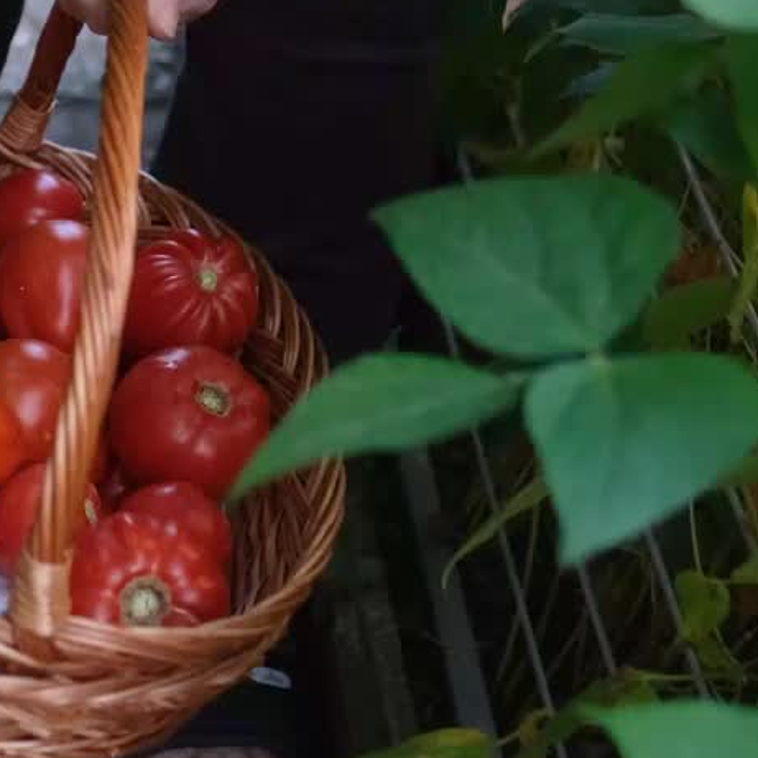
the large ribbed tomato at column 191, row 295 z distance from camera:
5.0 ft
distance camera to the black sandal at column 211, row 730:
5.5 ft
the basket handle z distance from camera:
4.1 ft
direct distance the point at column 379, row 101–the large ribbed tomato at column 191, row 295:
0.6 ft
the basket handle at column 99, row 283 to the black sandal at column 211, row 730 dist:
1.7 ft
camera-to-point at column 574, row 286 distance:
3.3 ft
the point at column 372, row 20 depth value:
5.2 ft
